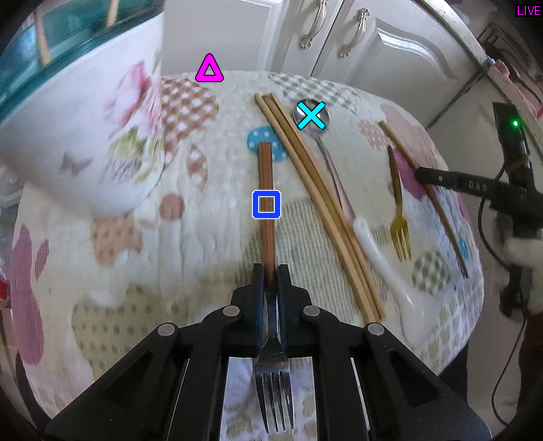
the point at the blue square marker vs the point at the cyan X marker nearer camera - The point at the blue square marker
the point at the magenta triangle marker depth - 10 inches
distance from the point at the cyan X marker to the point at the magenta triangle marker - 8 inches
